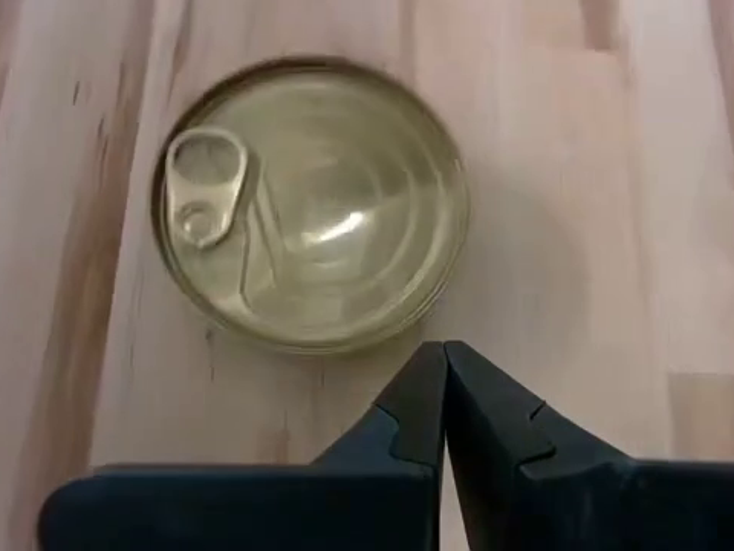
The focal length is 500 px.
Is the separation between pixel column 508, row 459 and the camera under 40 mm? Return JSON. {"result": false}
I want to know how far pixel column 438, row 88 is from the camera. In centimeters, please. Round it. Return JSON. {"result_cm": 18}
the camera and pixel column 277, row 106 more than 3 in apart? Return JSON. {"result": true}
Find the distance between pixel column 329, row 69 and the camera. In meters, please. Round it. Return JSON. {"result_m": 0.14}
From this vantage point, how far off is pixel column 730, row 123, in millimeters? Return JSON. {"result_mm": 187}
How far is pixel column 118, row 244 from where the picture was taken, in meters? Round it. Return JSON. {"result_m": 0.16}
